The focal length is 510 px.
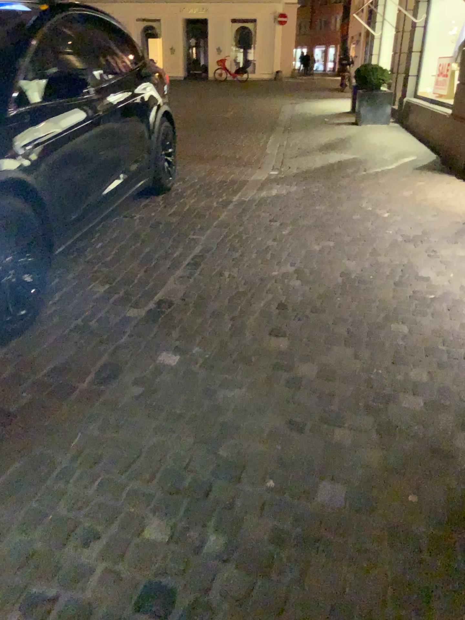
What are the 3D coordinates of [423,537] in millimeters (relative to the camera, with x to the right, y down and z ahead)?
(590, 719, 1575)

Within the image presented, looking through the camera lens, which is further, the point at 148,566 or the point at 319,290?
the point at 319,290

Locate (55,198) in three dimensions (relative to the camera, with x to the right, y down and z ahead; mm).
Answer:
(-1032, -614, 3012)

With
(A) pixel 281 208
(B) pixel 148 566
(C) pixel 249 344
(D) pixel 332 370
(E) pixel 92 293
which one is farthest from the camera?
(A) pixel 281 208

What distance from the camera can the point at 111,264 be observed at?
350 cm

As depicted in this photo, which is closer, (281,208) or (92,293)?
(92,293)

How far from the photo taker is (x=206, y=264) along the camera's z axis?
140 inches

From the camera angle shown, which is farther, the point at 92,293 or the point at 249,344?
the point at 92,293

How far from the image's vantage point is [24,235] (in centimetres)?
262

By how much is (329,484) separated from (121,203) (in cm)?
342

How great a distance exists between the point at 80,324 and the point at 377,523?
1796mm

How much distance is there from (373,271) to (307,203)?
1.68 meters

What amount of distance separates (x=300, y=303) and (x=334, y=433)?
1164 millimetres

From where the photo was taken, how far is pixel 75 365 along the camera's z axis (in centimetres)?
241

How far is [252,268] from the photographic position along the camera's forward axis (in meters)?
3.51

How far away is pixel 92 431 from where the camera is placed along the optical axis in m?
2.00

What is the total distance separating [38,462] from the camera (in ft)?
6.04

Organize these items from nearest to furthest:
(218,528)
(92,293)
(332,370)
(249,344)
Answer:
1. (218,528)
2. (332,370)
3. (249,344)
4. (92,293)

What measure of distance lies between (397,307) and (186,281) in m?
1.30

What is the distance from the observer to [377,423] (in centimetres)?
206

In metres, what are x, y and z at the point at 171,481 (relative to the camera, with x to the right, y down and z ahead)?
(-0.21, 0.62, 1.77)

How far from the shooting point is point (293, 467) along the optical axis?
184cm

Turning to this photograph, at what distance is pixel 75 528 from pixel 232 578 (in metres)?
0.52
